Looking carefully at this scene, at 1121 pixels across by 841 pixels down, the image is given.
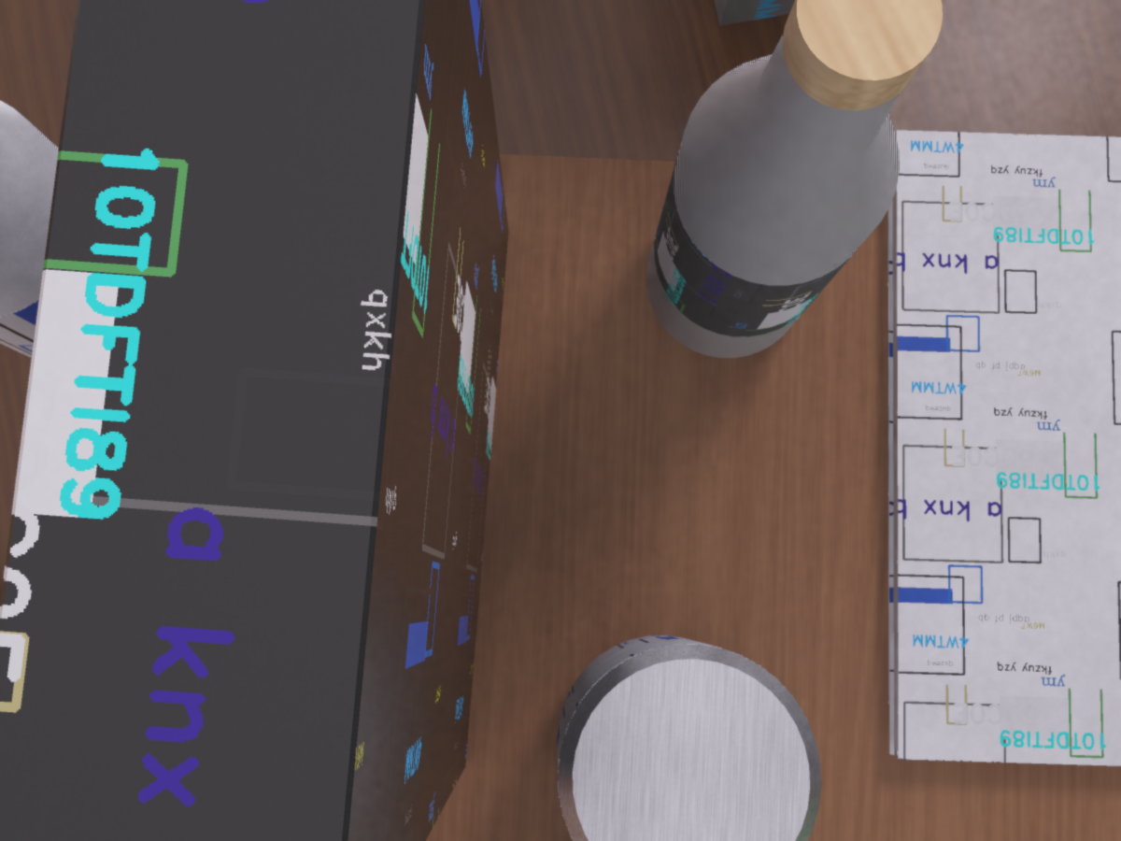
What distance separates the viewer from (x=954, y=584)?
1.561ft

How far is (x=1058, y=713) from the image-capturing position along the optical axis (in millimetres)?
470

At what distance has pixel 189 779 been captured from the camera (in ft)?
0.635

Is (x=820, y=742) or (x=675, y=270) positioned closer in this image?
(x=675, y=270)

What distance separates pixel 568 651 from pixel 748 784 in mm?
125

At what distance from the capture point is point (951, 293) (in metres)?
0.490

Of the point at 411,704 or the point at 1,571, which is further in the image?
the point at 1,571

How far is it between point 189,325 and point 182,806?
0.232 feet

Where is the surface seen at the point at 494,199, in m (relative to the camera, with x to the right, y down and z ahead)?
(-0.020, -0.068, 0.411)

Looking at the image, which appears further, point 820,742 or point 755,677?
point 820,742

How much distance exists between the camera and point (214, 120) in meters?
0.207

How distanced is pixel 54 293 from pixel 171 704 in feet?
0.210

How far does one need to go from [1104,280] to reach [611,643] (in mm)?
224

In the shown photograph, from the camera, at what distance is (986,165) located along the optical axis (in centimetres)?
49.7

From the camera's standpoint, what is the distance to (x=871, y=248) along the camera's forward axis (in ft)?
1.661

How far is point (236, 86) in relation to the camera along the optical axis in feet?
0.682

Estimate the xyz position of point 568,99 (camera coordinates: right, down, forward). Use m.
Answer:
(0.003, -0.123, 0.515)
